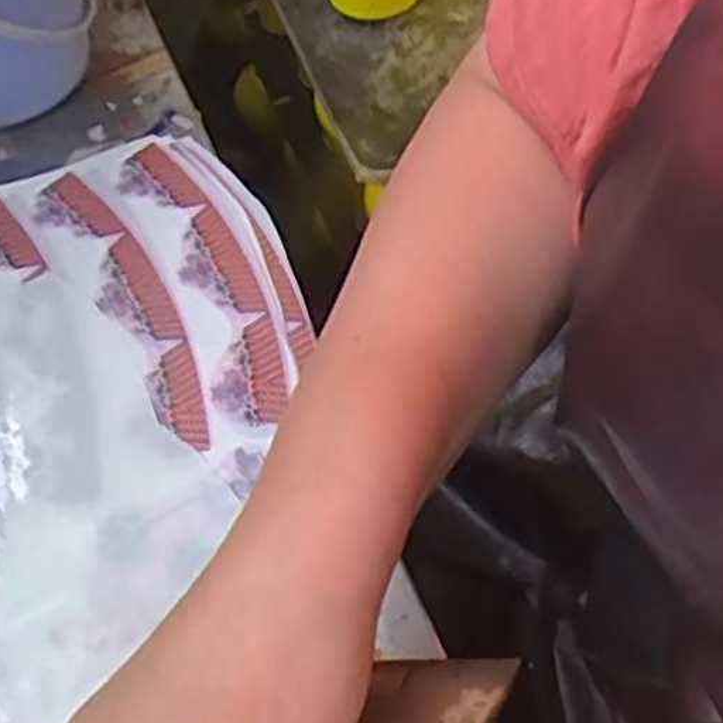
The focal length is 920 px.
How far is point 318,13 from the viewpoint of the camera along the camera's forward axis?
2.426 feet

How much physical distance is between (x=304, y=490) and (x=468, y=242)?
108mm

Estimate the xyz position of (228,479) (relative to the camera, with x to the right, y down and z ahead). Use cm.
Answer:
(-5.7, 5.2, 40.1)

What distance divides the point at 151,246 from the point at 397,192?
0.201 metres

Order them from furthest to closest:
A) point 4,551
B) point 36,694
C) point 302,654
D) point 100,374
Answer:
1. point 100,374
2. point 4,551
3. point 36,694
4. point 302,654

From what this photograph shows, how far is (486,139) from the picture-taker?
12.97 inches

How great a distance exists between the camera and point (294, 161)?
3.823 feet

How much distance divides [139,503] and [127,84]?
0.299 m

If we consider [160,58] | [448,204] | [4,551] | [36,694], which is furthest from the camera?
[160,58]

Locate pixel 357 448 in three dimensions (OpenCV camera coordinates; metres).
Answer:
(0.000, 0.024, 0.247)

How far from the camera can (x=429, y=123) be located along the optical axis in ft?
1.180

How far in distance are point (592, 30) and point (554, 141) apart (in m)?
0.048

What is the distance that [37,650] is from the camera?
36.7 cm

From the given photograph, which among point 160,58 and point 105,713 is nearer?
point 105,713

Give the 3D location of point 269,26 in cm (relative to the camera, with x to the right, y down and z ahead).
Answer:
(-11.0, -41.4, 119.6)

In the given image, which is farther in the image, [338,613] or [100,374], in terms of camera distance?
[100,374]

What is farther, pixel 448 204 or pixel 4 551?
pixel 4 551

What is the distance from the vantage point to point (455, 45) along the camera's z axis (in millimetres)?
697

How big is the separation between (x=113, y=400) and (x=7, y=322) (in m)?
0.086

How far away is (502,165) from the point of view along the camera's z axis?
1.053 ft

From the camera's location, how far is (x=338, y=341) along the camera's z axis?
287 mm

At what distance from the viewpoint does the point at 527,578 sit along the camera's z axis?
17.47 inches

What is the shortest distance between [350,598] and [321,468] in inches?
1.47
